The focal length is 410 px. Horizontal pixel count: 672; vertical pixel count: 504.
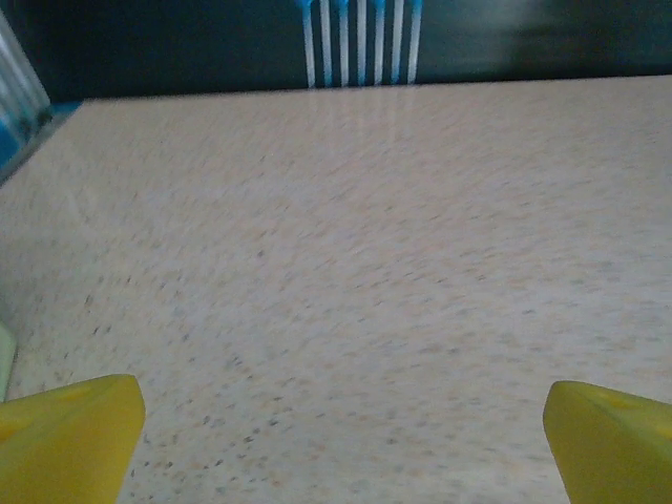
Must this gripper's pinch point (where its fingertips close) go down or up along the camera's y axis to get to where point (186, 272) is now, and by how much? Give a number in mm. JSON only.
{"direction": "up", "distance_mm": 21}

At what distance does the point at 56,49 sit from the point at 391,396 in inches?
18.97

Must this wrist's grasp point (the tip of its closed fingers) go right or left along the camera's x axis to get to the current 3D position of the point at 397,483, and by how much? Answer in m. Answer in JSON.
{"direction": "right", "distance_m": 0.023}

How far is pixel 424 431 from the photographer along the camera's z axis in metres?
0.177

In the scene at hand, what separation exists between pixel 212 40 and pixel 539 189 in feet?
1.142

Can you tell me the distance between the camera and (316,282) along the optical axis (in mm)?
240

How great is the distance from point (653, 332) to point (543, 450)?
96 millimetres

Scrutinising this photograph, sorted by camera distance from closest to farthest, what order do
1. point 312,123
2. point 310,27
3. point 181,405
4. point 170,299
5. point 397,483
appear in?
point 397,483
point 181,405
point 170,299
point 312,123
point 310,27

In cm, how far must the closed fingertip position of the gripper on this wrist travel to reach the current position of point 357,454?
9.4

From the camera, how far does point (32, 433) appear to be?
2.60 inches

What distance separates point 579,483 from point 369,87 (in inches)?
17.22

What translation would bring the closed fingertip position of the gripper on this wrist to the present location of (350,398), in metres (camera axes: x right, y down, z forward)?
(0.005, 0.034, 0.096)

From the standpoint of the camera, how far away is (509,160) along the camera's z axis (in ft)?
1.068

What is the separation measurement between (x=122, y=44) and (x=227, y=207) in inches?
10.43

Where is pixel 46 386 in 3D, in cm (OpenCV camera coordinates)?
(-14.1, 6.6, 19.7)

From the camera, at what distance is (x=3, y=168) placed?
0.363m

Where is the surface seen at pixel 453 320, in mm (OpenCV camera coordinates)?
(62, 37, 218)

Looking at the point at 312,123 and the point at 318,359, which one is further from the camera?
the point at 312,123

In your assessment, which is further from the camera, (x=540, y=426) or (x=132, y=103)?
(x=132, y=103)

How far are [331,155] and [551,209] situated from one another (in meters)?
0.171

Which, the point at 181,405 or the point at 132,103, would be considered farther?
the point at 132,103

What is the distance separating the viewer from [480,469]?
0.542ft

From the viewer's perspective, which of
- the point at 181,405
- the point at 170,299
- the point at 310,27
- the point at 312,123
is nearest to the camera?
the point at 181,405

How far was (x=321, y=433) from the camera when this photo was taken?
178 millimetres

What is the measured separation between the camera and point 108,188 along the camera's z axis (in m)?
0.317

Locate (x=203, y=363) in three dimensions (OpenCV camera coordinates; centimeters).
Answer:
(-6.7, 5.6, 20.4)

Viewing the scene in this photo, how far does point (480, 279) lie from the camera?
9.35 inches
